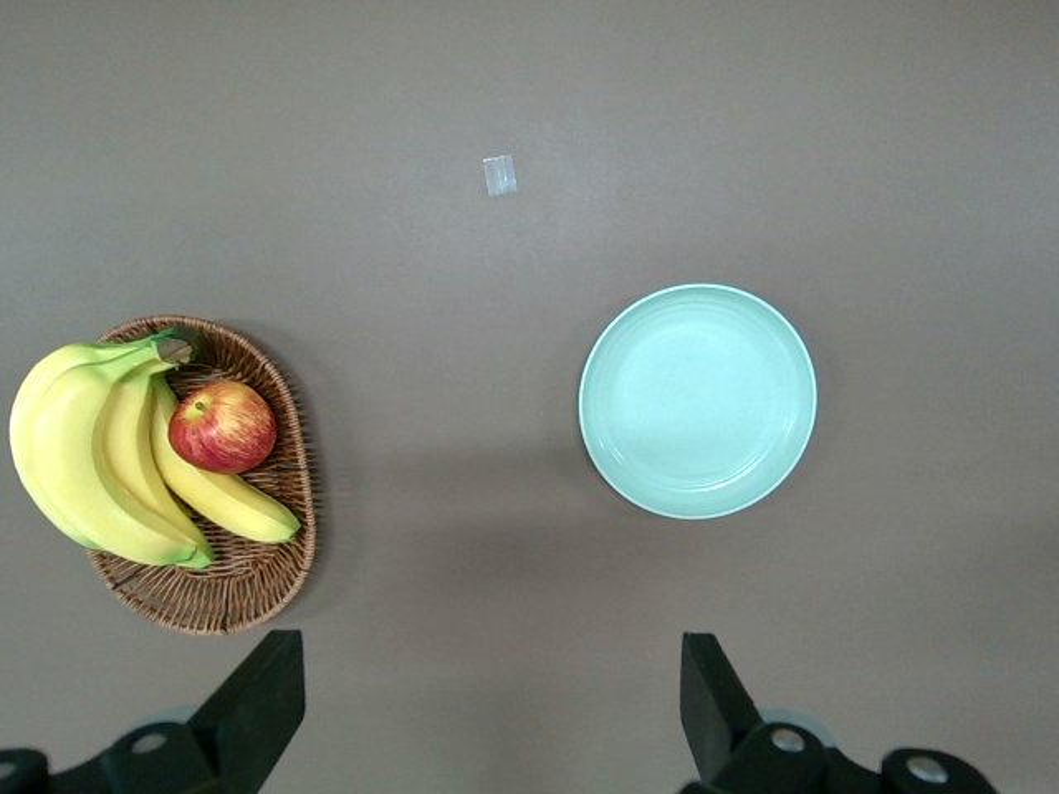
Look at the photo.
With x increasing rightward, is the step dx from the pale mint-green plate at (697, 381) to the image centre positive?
no
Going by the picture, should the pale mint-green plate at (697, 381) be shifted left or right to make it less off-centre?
left
